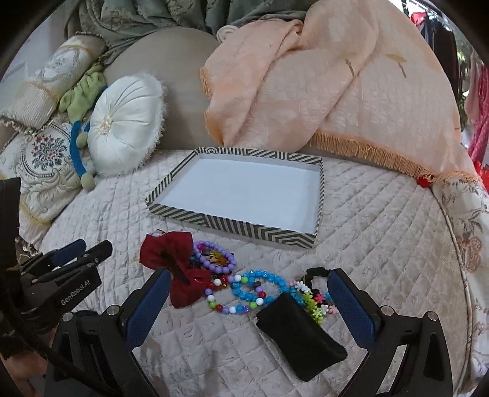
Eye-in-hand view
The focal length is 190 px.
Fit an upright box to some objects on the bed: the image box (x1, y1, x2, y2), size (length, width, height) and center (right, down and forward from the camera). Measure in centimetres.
black cloth pouch: [256, 293, 347, 381], [10.1, 4.9, 4.7], [5.5, 14.7, 15.3] cm

